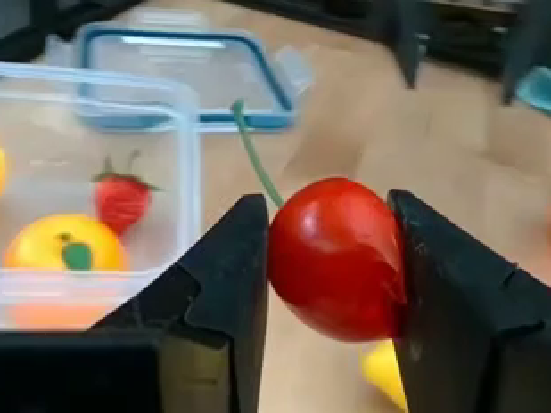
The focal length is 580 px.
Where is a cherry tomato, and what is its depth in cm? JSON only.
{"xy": [336, 255], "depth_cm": 9.0}
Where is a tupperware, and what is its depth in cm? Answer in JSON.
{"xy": [27, 296], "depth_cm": 20.2}
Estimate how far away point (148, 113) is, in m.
0.42
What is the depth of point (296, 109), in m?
0.49
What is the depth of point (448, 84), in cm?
58.7
